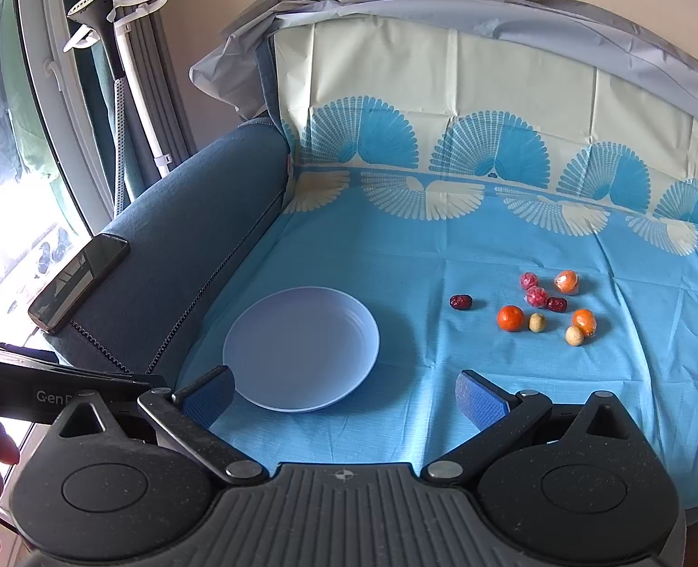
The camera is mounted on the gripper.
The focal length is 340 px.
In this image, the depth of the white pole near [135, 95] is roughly 66.0 centimetres.
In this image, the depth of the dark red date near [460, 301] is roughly 46.2 centimetres.
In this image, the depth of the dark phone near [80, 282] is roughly 32.5 centimetres.
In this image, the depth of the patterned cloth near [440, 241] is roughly 58.9 centimetres.
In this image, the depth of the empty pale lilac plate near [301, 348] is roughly 43.5 centimetres.
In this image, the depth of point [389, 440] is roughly 33.9 centimetres.
